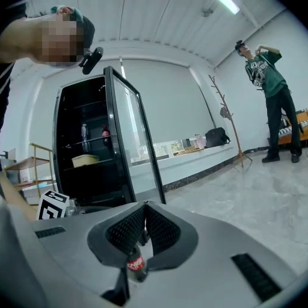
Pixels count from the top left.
Q1. Need depth of the spot at pixel x=159, y=137 from the camera.
A1. About 1.31 m

Q2. Estimate how far from the lens the spot at pixel x=168, y=174 is.
A2. About 1.04 m

Q3. Need depth of the spot at pixel x=216, y=162 from the camera.
A3. About 1.33 m

Q4. How far is the spot at pixel x=164, y=145 from me, looking through this camera?
A4. About 1.34 m

